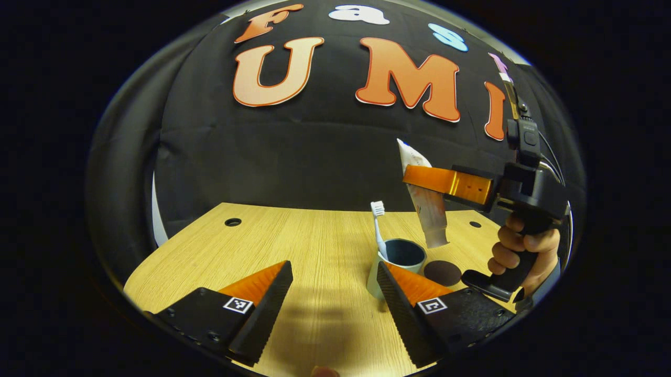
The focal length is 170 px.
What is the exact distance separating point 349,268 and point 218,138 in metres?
0.588

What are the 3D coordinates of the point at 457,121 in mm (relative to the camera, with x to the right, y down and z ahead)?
(451, -288, 433)

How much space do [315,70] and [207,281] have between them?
2.163 ft

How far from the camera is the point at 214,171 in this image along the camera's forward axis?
494 mm

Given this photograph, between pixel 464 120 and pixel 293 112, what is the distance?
61.1 cm

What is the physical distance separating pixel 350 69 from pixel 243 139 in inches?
16.23

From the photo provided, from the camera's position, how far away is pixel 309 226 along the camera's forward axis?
469mm

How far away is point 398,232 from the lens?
457mm

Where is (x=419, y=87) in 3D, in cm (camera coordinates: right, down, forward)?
(27.7, -38.0, 39.0)

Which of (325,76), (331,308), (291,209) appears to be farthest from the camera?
(291,209)

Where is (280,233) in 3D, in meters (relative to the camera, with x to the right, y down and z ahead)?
(-0.144, 0.129, 0.422)

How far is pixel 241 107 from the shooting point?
0.410 metres

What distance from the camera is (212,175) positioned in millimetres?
499

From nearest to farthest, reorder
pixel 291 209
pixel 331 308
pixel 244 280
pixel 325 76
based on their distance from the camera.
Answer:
1. pixel 244 280
2. pixel 331 308
3. pixel 325 76
4. pixel 291 209

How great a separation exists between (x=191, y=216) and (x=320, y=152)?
0.688 m

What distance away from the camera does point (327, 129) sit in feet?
1.493

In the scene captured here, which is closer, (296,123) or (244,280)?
(244,280)

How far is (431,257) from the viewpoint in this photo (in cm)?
33.6

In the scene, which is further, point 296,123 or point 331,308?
point 296,123

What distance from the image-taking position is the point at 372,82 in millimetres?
391

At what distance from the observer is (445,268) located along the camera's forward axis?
287 mm

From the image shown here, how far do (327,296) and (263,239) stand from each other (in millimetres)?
235

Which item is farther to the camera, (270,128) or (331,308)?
(270,128)
